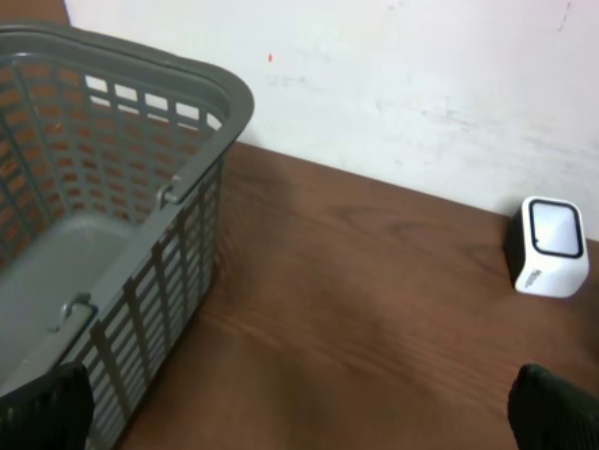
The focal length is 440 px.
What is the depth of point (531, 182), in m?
0.673
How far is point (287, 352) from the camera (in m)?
0.529
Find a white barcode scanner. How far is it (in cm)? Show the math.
Pixel: (543, 246)
Endpoints: (546, 199), (546, 295)
Span in pixels = 295 − 199 = 96 px
True span ≈ 13.6 cm
Depth = focal length × true span ÷ span in pixels = 440 × 13.6 ÷ 96 = 62.3 cm
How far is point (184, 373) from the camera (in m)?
0.500
